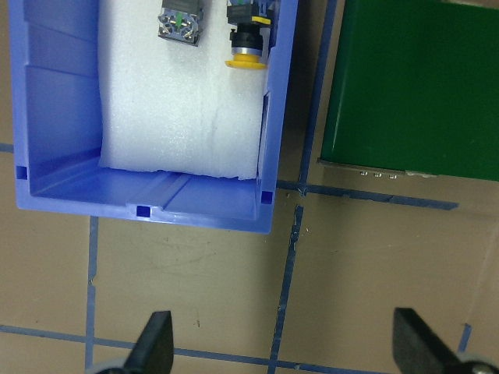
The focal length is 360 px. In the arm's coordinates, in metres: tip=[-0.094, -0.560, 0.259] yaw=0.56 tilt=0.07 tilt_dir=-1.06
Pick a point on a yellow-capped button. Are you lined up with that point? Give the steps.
Yellow-capped button: at (246, 38)
Spot straight below the gripper: (269, 231)
Offset right in the picture ≈ -0.016 m
Offset up in the picture ≈ 0.160 m
Picture right, in the arm's axes = (cos(yaw), sin(yaw)) = (cos(0.56), sin(0.56)) = (0.847, 0.531)
Picture up, in the arm's axes = (-sin(yaw), cos(yaw)) = (-0.531, 0.847)
Move = offset right * picture right + offset up * picture up = -0.016 * (0.847, 0.531) + 0.160 * (-0.531, 0.847) = (-0.099, 0.127) m
Goal = tip + move = (-0.094, -0.560) + (-0.099, 0.127) = (-0.193, -0.433) m
Distance to move = sqrt((-0.099)^2 + 0.127^2) = 0.161 m
Lined up (within 0.02 m)? 0.161 >= 0.02, so no
